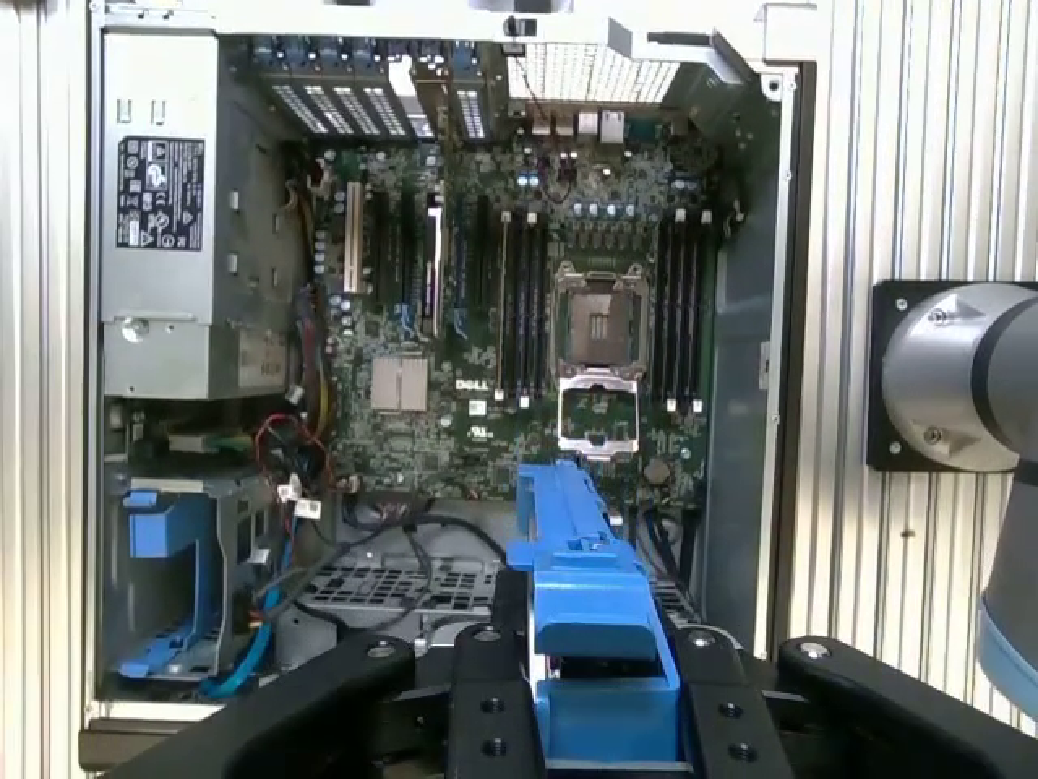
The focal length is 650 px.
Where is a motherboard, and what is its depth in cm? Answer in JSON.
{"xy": [516, 288], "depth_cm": 51.5}
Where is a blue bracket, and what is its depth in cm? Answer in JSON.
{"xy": [596, 612], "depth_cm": 10.8}
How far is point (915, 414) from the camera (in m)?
0.510
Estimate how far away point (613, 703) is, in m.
0.100
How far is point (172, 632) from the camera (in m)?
0.439
